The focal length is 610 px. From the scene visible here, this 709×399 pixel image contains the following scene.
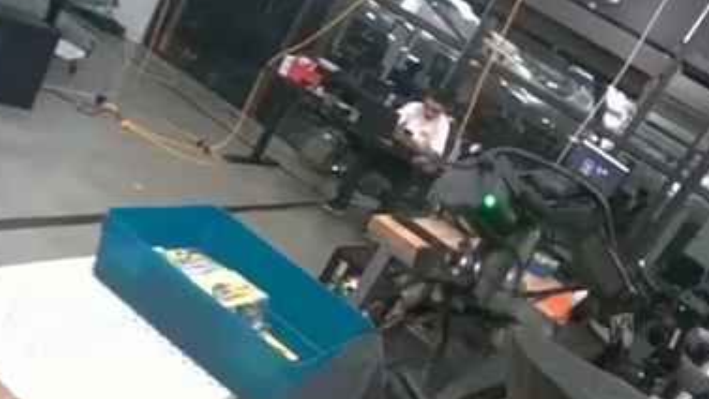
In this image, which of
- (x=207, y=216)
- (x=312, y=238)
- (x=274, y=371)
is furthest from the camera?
(x=312, y=238)

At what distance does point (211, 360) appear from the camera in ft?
1.813

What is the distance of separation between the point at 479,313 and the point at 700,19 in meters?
4.456

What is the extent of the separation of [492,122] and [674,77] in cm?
129.9

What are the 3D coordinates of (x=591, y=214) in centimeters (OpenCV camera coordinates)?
(24.7, 1.6, 61.5)

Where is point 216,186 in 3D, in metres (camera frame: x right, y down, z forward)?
(-0.917, -0.079, 4.172)

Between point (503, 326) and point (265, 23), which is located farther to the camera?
point (265, 23)

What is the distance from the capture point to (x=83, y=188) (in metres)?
3.187

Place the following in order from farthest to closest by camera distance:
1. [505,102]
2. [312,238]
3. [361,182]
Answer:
[361,182] > [505,102] > [312,238]

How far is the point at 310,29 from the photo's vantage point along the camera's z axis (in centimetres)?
509.4

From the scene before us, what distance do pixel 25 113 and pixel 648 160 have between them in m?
4.031

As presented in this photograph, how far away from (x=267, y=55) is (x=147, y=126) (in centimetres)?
124.0

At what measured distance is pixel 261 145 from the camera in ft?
16.805

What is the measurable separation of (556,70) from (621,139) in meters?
0.696

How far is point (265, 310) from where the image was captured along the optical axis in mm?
691

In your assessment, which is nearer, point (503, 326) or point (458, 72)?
point (503, 326)

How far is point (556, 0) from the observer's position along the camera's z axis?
4.440 m

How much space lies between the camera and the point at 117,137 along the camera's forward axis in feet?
13.413

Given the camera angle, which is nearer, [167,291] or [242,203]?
[167,291]

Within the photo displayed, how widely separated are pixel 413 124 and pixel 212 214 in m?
3.754

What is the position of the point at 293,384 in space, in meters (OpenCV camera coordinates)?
(-0.053, 0.164, 0.528)

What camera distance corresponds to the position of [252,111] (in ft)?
17.368

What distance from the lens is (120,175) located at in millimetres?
3584
